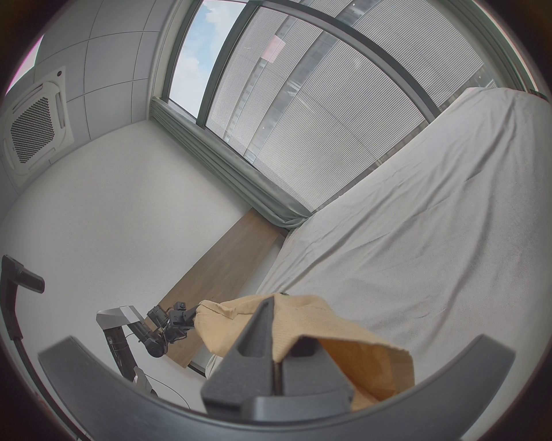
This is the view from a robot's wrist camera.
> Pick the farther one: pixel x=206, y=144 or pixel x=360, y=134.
pixel x=206, y=144
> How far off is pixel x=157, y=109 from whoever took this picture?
1.29m
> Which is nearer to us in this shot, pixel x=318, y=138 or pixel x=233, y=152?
pixel x=318, y=138
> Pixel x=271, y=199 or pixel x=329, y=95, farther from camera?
pixel x=271, y=199
